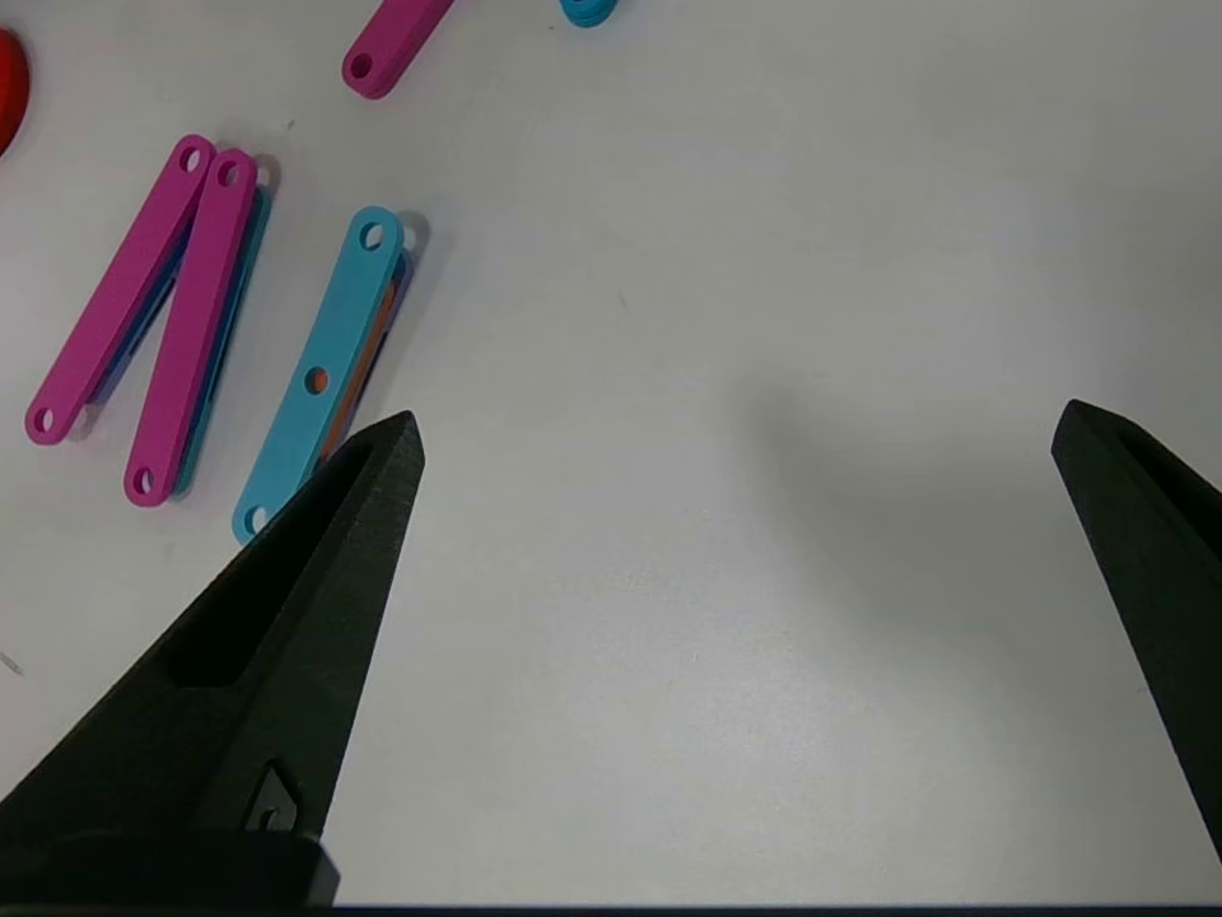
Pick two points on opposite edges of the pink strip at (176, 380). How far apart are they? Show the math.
Actual size: about 12.9 cm
Endpoints: (143, 506), (239, 151)
Size in the image = sqrt((239 - 143)^2 + (506 - 151)^2) = 368 px
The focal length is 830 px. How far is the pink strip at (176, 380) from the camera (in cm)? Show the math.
Depth = focal length * actual size / size in the image = 830 * 12.9 / 368 = 29.1 cm
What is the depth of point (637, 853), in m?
0.229
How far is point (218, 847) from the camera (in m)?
0.063
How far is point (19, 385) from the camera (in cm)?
32.9
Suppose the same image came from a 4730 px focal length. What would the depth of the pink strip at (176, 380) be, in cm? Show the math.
Depth = focal length * actual size / size in the image = 4730 * 12.9 / 368 = 165.8 cm
